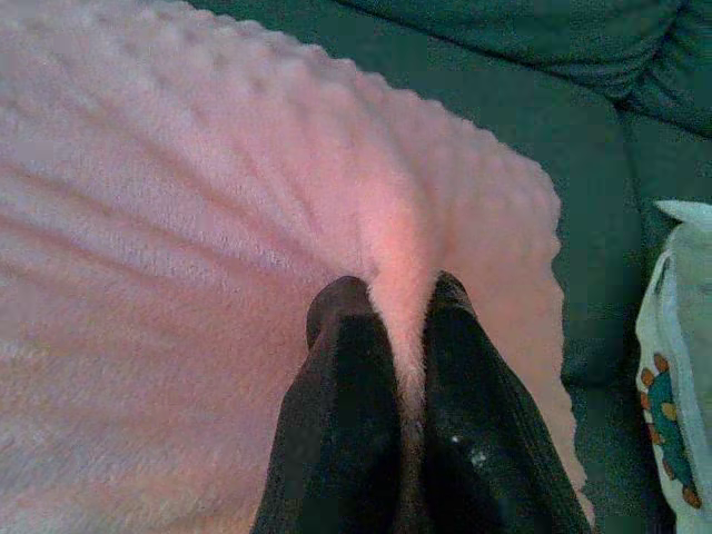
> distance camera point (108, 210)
102 millimetres.
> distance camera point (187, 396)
84 millimetres.
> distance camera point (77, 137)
109 millimetres.
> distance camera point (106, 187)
105 millimetres.
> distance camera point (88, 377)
81 millimetres.
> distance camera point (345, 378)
61 millimetres.
